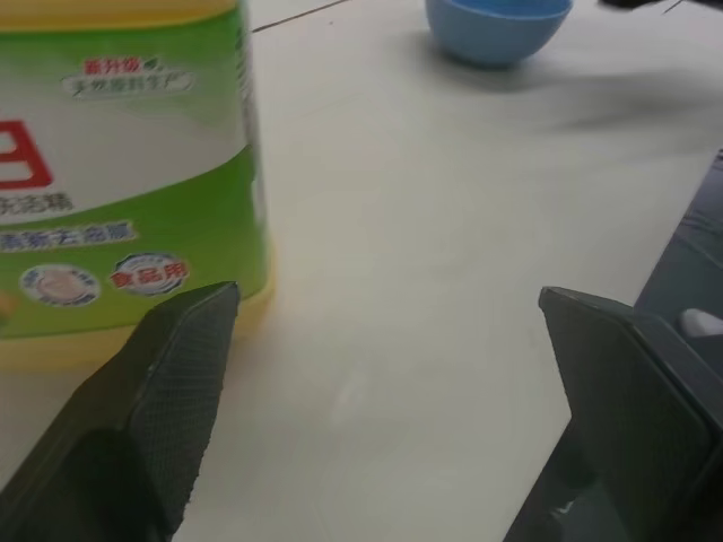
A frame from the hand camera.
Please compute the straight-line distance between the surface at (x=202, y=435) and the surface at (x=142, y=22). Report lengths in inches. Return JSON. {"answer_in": 3.2}
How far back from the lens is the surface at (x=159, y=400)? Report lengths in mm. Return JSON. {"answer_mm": 62}
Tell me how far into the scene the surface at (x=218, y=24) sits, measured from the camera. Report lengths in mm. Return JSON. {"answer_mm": 98}
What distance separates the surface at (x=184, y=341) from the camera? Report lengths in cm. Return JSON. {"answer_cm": 7.1}
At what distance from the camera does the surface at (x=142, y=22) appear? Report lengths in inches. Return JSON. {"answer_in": 3.5}
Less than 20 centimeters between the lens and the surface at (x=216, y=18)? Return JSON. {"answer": true}
